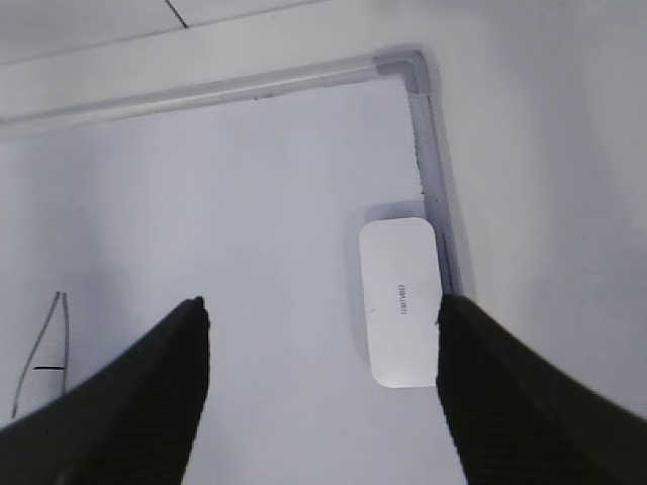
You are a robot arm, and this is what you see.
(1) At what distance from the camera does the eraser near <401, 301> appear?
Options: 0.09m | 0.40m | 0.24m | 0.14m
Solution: 0.40m
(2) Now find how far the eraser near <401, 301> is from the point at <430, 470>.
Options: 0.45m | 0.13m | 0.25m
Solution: 0.13m
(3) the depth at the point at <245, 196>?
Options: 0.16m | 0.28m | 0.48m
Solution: 0.48m
